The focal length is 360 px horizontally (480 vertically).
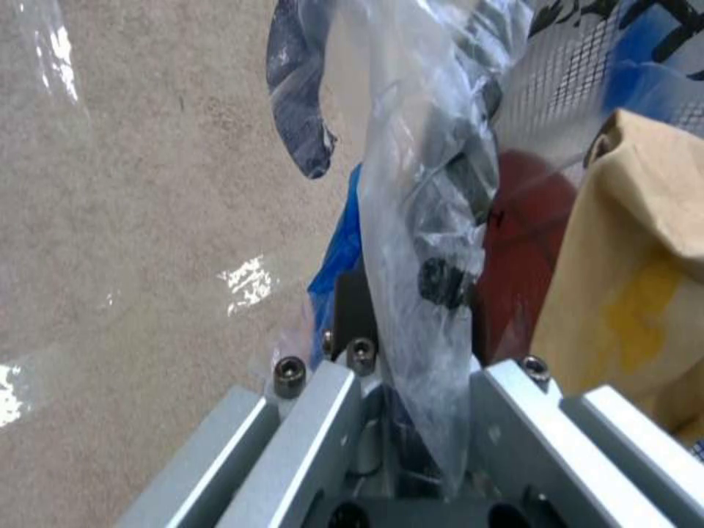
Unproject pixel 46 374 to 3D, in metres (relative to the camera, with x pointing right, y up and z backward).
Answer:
(-0.296, -0.081, -0.343)

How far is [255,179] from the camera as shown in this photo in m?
0.495

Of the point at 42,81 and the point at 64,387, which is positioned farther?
the point at 42,81

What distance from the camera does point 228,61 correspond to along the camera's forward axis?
0.516 metres

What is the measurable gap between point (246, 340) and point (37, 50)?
344 millimetres

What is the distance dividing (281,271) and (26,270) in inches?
10.42

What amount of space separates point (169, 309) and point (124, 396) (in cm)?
8.0

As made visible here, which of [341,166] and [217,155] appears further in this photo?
[341,166]

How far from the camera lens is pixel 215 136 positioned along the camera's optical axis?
0.481 m

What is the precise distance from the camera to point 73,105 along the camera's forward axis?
0.410 metres

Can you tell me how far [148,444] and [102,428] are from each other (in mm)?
44

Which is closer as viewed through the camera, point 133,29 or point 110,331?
point 110,331

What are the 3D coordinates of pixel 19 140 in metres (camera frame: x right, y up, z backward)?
(-0.355, 0.098, -0.378)

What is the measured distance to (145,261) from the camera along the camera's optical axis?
40.6cm

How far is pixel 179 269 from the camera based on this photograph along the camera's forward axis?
1.382 feet

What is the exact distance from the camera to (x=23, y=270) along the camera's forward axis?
0.354 metres

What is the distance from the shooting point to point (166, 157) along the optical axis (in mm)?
444

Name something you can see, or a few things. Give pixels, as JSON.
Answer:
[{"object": "clear bag", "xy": [417, 220]}]
